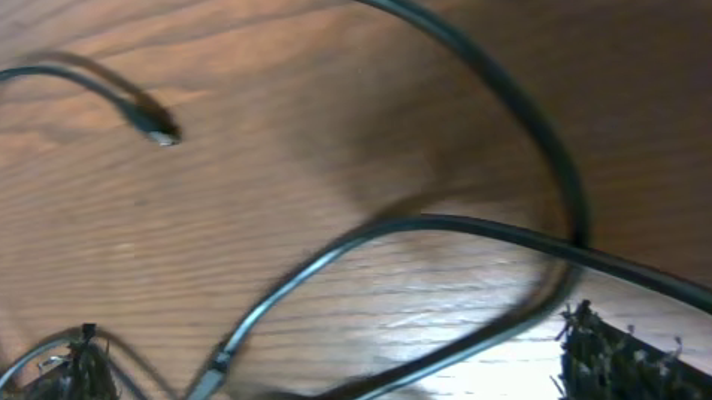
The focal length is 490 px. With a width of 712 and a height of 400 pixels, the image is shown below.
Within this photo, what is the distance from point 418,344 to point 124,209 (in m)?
0.138

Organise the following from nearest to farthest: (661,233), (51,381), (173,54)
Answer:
(51,381), (661,233), (173,54)

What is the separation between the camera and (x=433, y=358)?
0.150 m

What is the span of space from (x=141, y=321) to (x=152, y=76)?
105 millimetres

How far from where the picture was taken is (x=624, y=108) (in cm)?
12.9

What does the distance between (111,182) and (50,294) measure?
7.2 cm

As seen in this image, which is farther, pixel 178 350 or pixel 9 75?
pixel 9 75

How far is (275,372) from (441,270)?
0.074m

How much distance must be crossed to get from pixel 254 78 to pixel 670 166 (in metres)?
0.131

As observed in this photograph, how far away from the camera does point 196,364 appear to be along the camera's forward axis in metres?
0.190

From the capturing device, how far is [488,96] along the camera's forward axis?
0.143m

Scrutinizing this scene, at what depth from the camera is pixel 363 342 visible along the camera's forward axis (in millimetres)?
160

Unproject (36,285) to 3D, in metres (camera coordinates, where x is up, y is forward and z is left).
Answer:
(-0.044, 0.233, 0.163)

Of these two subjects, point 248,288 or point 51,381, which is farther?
point 248,288

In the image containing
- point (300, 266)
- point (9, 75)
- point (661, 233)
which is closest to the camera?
point (661, 233)

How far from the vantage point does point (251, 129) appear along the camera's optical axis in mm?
177

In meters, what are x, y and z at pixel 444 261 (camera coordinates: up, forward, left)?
(-0.019, 0.149, -0.026)

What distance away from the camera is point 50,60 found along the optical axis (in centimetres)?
22.5

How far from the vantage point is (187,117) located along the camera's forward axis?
7.48 inches

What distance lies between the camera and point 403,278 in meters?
0.154

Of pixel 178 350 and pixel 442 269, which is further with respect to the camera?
pixel 178 350

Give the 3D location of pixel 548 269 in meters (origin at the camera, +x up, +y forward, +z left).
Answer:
(-0.019, 0.137, -0.053)

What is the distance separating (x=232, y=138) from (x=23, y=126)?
0.136 m
